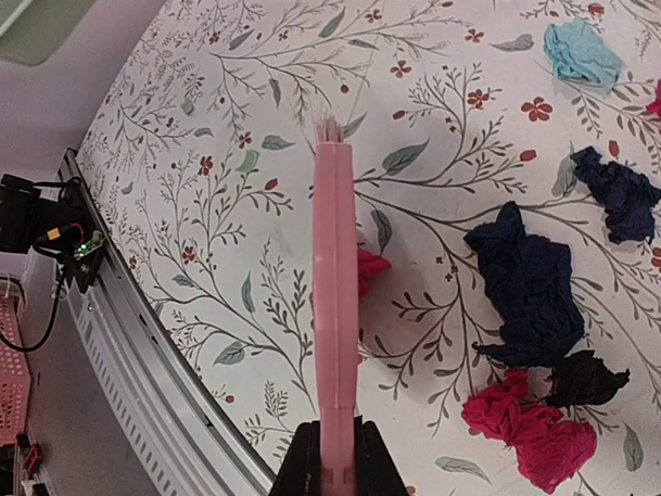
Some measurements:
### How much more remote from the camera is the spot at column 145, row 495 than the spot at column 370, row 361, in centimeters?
About 7.6 cm.

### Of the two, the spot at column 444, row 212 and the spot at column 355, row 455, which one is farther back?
The spot at column 444, row 212.

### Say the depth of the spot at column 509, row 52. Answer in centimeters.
About 18.5 cm.

